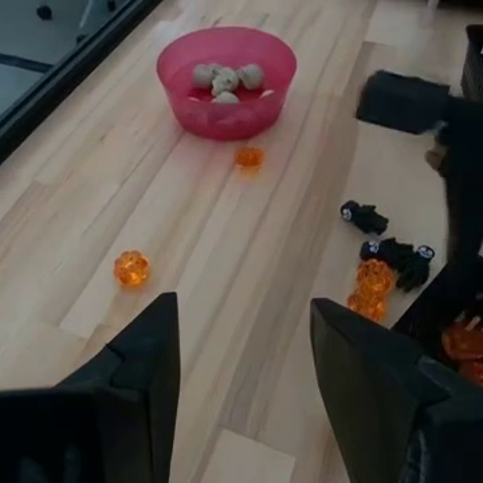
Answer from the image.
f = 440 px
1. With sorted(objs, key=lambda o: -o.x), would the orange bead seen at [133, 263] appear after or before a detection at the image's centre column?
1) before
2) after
2
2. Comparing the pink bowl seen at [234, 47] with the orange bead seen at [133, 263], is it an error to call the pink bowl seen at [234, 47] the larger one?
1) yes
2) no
2
